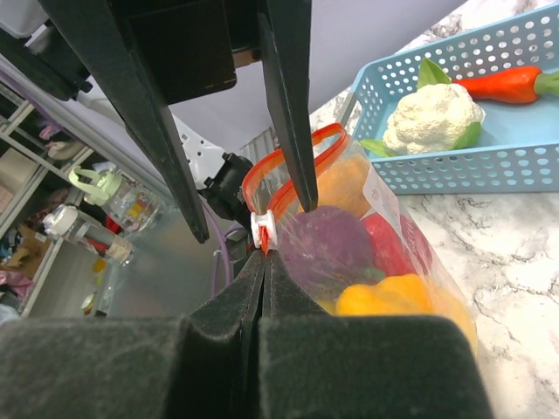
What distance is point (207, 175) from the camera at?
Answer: 48.5 cm
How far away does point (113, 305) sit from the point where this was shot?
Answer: 77.9 cm
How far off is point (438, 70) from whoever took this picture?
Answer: 45.4 cm
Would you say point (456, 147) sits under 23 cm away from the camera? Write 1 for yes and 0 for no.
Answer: 0
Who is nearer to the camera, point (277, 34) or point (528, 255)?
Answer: point (277, 34)
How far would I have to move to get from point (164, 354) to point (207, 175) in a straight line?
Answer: 46.6 cm
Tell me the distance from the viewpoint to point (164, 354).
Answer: 3.3 cm
